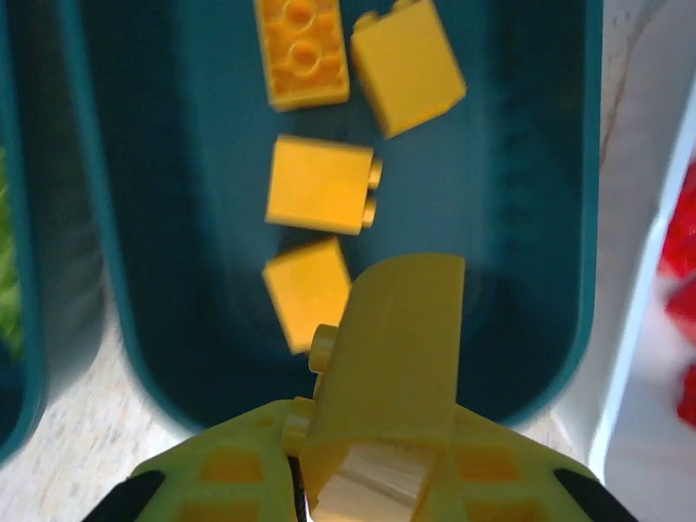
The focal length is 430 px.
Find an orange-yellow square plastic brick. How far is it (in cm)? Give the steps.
Position in the image: (300, 32)
Edge pixels: (262, 56), (344, 45)
Size in pixels = sqrt((344 - 262)^2 + (56 - 45)^2) = 83 px
True size ≈ 3.3 cm
Depth = focal length * true size / size in pixels = 430 * 3.3 / 83 = 17.1 cm
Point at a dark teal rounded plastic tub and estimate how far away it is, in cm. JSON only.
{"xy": [489, 184], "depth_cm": 19.6}
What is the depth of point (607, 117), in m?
0.197
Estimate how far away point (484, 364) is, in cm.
18.0
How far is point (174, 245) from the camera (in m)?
0.183
